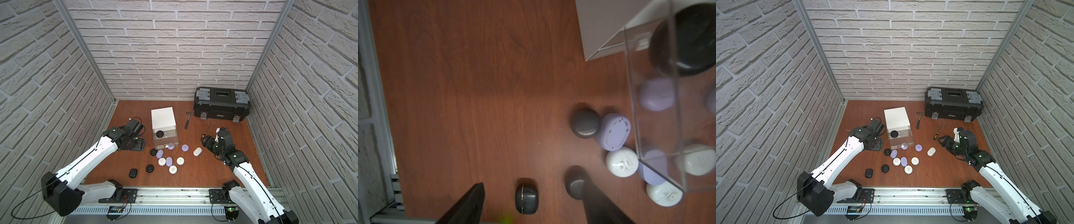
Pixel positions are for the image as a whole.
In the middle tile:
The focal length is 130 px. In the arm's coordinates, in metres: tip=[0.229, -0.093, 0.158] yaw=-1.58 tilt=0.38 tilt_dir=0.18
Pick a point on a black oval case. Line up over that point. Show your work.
Black oval case: pixel (526, 195)
Spot straight below the gripper: (540, 134)
Gap right in the picture: about -0.026 m
Gap up in the picture: about -0.104 m
Picture right, in the arm's axes = (cos(yaw), sin(yaw)) = (cos(-1.58), sin(-1.58)) = (-0.009, -1.000)
Picture up, in the arm's axes = (-sin(yaw), cos(yaw)) = (1.000, -0.009)
Move = gap right * picture right + gap up * picture up = -0.026 * (-0.009, -1.000) + (-0.104) * (1.000, -0.009) = (-0.104, 0.027) m
New position = tip + move = (0.229, -0.093) + (-0.104, 0.027) = (0.125, -0.066) m
Length of the move = sqrt((-0.104)^2 + 0.027^2) = 0.107 m
Lined up to begin with (within 0.02 m)? 0.107 >= 0.02, so no
